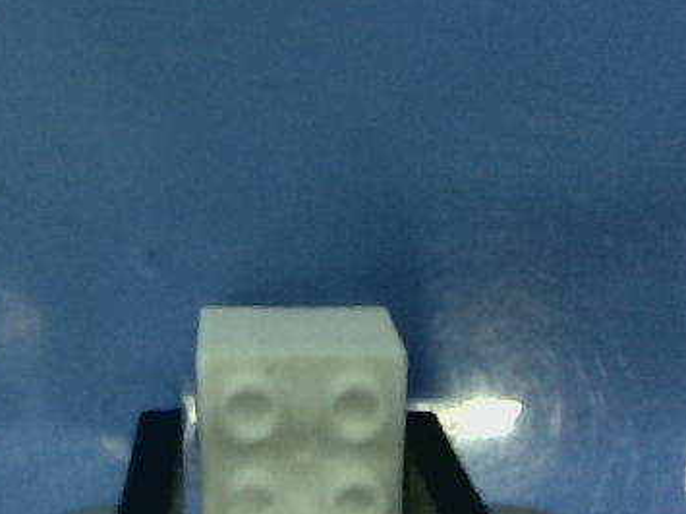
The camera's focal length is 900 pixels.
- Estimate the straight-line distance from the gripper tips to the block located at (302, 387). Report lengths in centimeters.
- It measures 2.6 centimeters.
